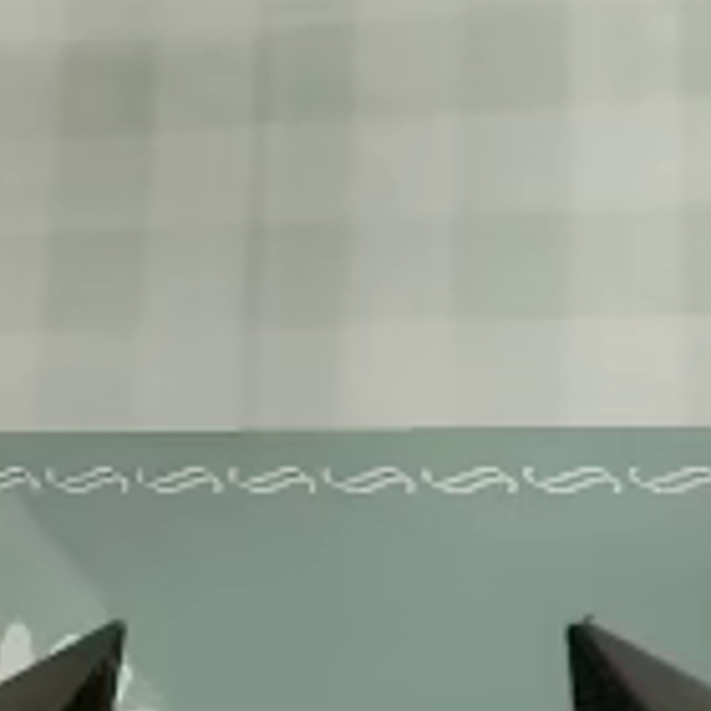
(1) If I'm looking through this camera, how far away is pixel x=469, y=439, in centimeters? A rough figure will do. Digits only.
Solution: 40
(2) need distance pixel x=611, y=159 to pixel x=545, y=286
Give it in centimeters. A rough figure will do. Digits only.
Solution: 5
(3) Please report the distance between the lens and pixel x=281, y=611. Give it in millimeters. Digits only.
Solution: 399
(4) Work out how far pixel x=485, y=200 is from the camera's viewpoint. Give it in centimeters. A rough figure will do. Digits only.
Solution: 42
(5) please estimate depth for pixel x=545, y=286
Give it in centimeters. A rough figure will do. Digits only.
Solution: 41
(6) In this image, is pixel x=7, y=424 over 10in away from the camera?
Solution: yes
